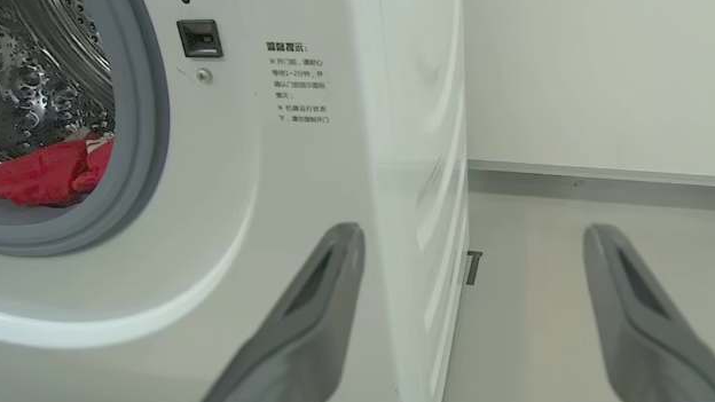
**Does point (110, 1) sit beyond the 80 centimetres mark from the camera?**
nope

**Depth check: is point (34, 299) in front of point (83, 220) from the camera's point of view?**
nope

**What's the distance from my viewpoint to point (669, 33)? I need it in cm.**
72.4 centimetres

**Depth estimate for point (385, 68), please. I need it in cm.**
31.5 centimetres

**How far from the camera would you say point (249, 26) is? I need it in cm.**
28.7 centimetres

